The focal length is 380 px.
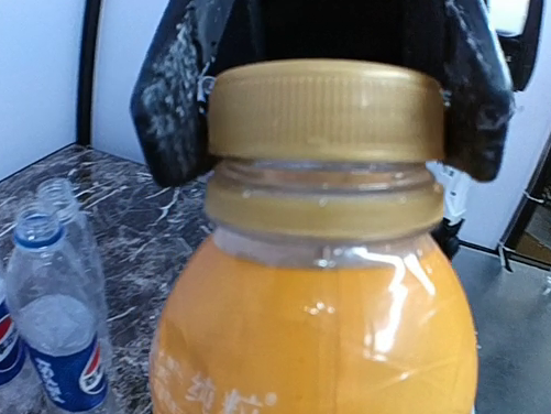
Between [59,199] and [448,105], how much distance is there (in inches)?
10.61

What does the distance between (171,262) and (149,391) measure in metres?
0.213

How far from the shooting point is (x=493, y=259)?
0.713 metres

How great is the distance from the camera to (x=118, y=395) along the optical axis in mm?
83

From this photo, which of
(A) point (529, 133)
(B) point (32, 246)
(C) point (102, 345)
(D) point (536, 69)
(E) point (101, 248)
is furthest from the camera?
(A) point (529, 133)

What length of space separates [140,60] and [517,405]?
0.924 metres

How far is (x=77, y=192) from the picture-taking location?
620mm

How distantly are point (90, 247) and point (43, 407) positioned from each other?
7.08 inches

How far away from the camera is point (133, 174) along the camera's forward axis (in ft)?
2.355

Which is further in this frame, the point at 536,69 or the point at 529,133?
the point at 529,133

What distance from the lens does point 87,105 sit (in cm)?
80.8

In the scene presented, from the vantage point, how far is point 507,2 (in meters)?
0.299

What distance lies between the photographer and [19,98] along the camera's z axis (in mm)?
606

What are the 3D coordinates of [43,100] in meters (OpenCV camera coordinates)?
(-0.496, -0.221, 0.678)

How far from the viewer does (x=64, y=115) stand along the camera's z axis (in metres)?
0.762

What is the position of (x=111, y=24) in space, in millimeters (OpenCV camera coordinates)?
(-371, -403, 724)

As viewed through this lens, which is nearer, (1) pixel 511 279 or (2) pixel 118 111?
(1) pixel 511 279

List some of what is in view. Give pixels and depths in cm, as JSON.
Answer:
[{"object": "cap", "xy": [324, 110], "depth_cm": 5.4}]
